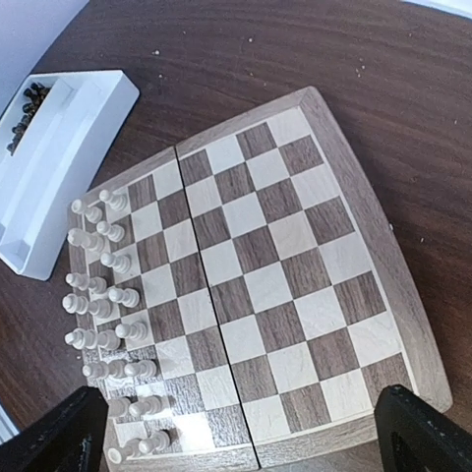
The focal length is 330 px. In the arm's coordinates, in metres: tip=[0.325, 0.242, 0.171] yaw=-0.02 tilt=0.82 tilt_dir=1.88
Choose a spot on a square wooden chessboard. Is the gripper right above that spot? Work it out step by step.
Square wooden chessboard: at (280, 307)
Where the gripper would land: (305, 377)
Gap right in the image: about -0.016 m
Gap up in the image: about 0.051 m
Image right, in the arm's axes = (cos(yaw), sin(yaw)) = (cos(-0.02), sin(-0.02)) = (1.000, -0.020)
Image up, in the arm's axes = (-sin(yaw), cos(yaw)) = (0.020, 1.000)
Move = gap right * image right + gap up * image up = -0.016 * (1.000, -0.020) + 0.051 * (0.020, 1.000) = (-0.015, 0.051) m
Target = tip + move = (0.325, 0.242) + (-0.015, 0.051) = (0.310, 0.293) m
Length of the move = sqrt((-0.015)^2 + 0.051^2) = 0.053 m
Lined up (within 0.02 m)? 0.053 >= 0.02, so no
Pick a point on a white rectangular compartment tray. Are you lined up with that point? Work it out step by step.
White rectangular compartment tray: at (39, 171)
Where the gripper would land: (305, 377)
Gap right in the image: about -0.321 m
Gap up in the image: about 0.234 m
Image right, in the arm's axes = (cos(yaw), sin(yaw)) = (cos(-0.02), sin(-0.02)) = (1.000, -0.020)
Image up, in the arm's axes = (-sin(yaw), cos(yaw)) = (0.020, 1.000)
Move = gap right * image right + gap up * image up = -0.321 * (1.000, -0.020) + 0.234 * (0.020, 1.000) = (-0.316, 0.240) m
Target = tip + move = (0.325, 0.242) + (-0.316, 0.240) = (0.009, 0.482) m
Length of the move = sqrt((-0.316)^2 + 0.240^2) = 0.397 m
Lined up (within 0.02 m)? 0.397 >= 0.02, so no
